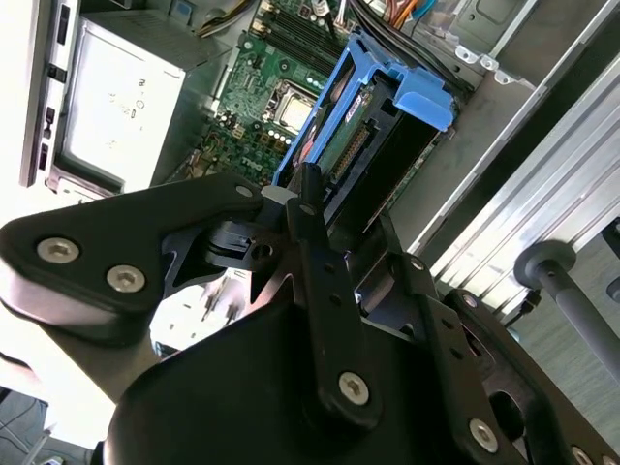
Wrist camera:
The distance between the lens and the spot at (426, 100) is 118 millimetres.
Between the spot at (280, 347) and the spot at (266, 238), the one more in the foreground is the spot at (280, 347).
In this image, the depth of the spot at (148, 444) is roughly 52 millimetres.
